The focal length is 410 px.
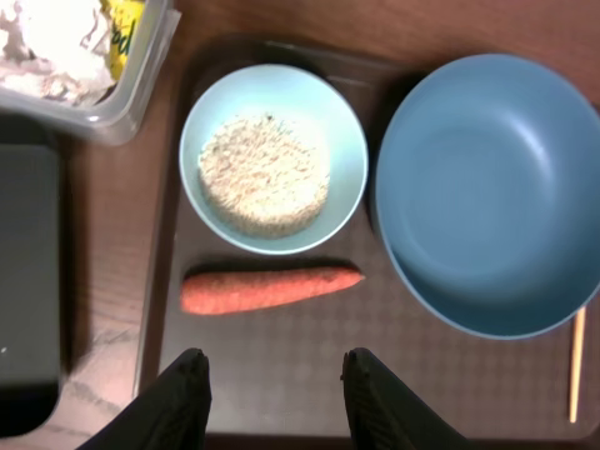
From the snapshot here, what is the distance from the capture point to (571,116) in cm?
32.7

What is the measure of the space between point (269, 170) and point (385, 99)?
4.67 inches

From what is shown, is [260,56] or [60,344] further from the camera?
[260,56]

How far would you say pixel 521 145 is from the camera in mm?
352

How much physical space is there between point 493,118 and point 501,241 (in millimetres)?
103

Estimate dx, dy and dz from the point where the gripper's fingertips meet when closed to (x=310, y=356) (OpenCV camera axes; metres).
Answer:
(0.015, 0.064, 0.209)

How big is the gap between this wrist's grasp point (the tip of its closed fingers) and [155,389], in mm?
31

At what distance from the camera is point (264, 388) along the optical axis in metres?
0.293

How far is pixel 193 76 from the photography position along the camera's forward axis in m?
0.292

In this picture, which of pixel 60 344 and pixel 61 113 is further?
pixel 60 344

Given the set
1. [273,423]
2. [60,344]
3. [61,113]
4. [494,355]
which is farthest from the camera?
[494,355]

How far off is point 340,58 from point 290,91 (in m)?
0.072

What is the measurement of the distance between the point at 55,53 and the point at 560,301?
0.379 metres

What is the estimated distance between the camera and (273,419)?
0.294 metres

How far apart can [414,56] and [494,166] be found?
0.371ft

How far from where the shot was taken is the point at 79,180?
0.270 metres

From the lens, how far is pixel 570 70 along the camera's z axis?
382 millimetres

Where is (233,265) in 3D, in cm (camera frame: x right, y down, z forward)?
(-4.9, 2.9, 29.2)

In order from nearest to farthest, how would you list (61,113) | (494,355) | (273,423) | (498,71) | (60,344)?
(61,113) < (60,344) < (273,423) < (498,71) < (494,355)

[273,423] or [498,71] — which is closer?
[273,423]

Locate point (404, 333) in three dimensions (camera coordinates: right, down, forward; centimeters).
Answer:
(8.1, 8.5, 32.4)

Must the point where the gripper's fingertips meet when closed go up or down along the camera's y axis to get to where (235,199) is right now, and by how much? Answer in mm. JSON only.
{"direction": "up", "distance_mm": 51}

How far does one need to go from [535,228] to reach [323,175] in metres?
0.190

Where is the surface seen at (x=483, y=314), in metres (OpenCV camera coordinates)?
(0.133, 0.065, 0.305)

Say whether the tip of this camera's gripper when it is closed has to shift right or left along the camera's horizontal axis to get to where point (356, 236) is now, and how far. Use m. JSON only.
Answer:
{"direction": "right", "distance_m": 0.050}

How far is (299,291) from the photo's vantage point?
283 mm

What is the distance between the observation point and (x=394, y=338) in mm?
322
